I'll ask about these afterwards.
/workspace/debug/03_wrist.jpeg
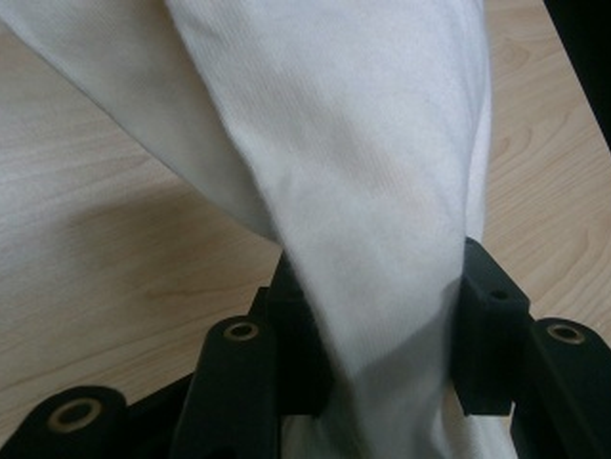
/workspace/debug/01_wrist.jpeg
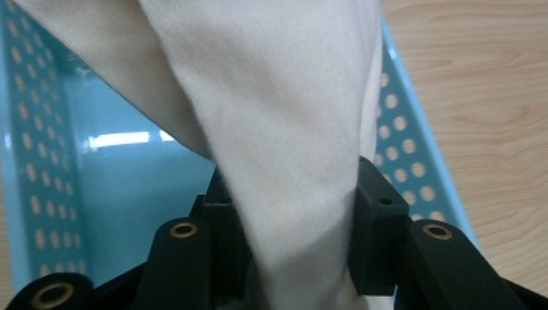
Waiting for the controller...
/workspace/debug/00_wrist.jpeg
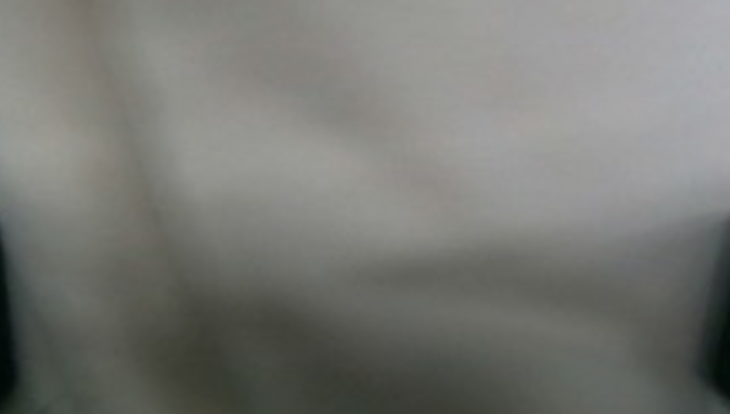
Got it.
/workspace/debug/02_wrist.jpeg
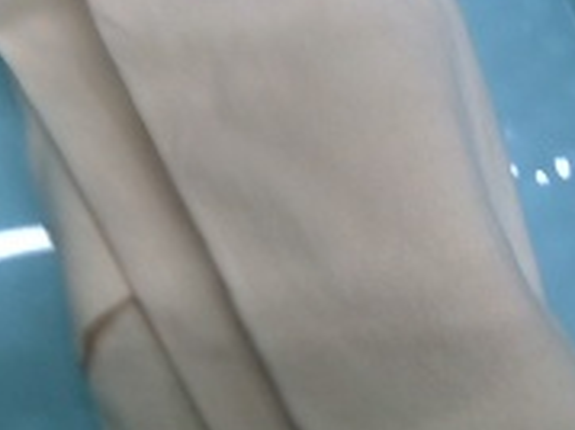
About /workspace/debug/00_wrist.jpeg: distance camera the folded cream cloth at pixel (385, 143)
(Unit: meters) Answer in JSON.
{"answer_m": 0.092}

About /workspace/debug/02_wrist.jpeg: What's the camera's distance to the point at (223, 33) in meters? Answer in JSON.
{"answer_m": 0.145}

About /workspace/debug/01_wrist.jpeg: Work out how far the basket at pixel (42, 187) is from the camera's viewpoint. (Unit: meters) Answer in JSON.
{"answer_m": 0.149}

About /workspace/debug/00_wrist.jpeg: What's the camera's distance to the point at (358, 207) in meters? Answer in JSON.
{"answer_m": 0.090}

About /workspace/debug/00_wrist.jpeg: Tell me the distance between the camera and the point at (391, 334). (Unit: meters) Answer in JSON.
{"answer_m": 0.091}

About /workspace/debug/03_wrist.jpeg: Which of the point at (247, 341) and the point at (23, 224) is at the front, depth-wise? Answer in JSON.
{"answer": "point at (247, 341)"}

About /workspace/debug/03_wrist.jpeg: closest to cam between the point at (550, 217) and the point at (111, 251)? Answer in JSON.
{"answer": "point at (111, 251)"}

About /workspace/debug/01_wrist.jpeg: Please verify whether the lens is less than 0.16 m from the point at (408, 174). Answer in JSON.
{"answer": false}

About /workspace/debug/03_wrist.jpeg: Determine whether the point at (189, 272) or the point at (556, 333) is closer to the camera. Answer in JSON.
{"answer": "point at (556, 333)"}

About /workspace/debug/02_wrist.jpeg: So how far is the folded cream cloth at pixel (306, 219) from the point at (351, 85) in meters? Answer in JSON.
{"answer_m": 0.030}

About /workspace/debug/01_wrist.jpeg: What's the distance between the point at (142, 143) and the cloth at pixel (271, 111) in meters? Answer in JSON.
{"answer_m": 0.186}

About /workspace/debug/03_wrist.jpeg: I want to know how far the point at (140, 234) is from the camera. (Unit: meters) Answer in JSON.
{"answer_m": 0.186}

